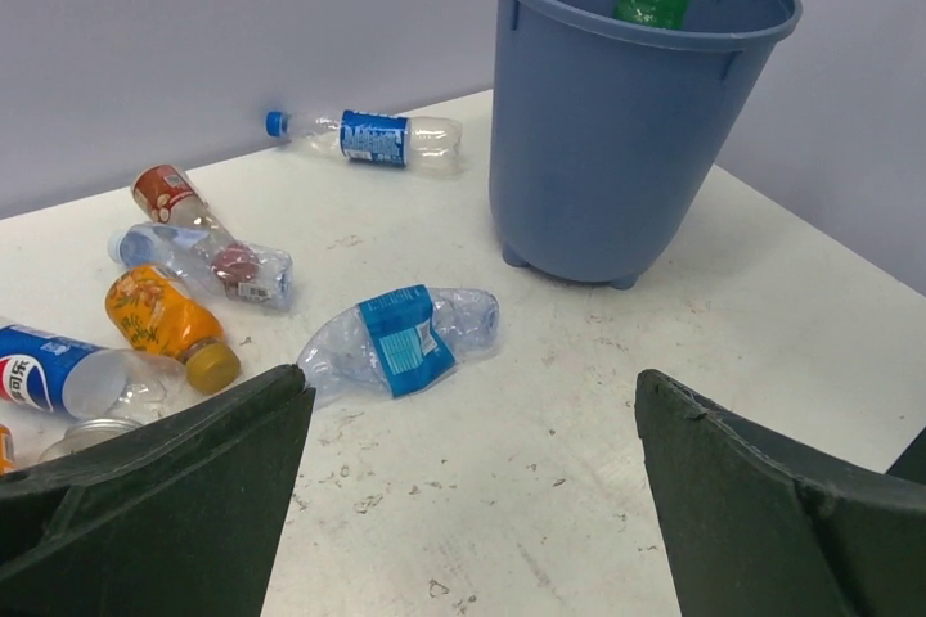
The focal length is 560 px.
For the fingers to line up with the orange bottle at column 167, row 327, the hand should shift 0.253 metres to the left.
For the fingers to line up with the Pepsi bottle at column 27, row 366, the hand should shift 0.326 metres to the left.
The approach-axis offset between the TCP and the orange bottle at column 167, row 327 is 0.188 metres.
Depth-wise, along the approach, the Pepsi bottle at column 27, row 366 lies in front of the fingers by 0.135 metres.
